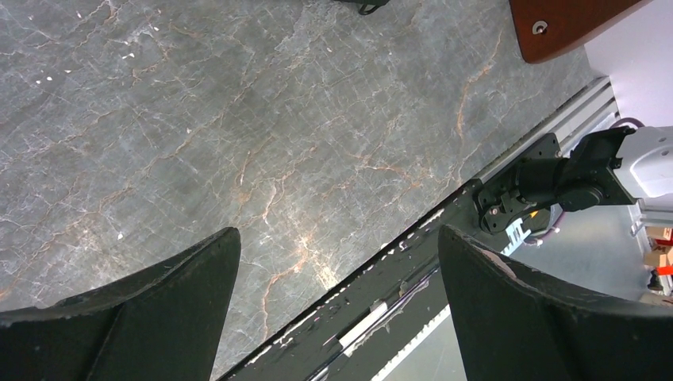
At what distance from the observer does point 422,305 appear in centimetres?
42.8

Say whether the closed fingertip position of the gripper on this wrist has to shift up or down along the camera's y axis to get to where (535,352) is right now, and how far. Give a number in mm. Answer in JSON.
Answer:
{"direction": "down", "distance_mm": 17}

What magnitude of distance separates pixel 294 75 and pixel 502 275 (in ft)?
1.015

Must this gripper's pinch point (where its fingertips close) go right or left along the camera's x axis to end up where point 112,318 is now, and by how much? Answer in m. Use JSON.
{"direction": "left", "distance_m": 0.043}

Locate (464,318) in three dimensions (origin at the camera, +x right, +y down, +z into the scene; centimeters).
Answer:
(4.2, 4.3, 11.7)

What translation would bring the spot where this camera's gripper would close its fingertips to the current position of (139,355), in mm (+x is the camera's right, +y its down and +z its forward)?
(-43, 18, -73)

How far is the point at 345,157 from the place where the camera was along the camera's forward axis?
379 millimetres

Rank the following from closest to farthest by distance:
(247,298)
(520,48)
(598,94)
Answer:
(247,298)
(520,48)
(598,94)

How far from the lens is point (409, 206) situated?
421 mm

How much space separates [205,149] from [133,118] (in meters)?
0.061

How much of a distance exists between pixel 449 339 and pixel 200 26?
1.512 feet

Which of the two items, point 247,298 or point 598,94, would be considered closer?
point 247,298

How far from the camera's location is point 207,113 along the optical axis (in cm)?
31.4

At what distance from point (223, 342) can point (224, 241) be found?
24.0 cm

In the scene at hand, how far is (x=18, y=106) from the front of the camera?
0.254 meters

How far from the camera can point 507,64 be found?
0.497 m

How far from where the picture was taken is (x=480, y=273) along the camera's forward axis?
0.336 ft

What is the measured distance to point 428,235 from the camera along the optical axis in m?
0.434

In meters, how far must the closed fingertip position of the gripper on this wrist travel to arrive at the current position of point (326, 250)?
0.227

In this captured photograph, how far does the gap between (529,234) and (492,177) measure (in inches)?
4.84

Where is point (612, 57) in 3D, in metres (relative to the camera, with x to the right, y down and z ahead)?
(0.473, -0.234, 0.594)

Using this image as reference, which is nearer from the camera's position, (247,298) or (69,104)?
(69,104)

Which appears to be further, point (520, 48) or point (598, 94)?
point (598, 94)

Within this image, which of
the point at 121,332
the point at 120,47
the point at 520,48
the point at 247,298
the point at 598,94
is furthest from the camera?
the point at 598,94

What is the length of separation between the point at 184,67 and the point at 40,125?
11.6cm

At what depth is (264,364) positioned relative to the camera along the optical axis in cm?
34.1

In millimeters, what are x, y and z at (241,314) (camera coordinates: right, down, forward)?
(-97, 119, 331)
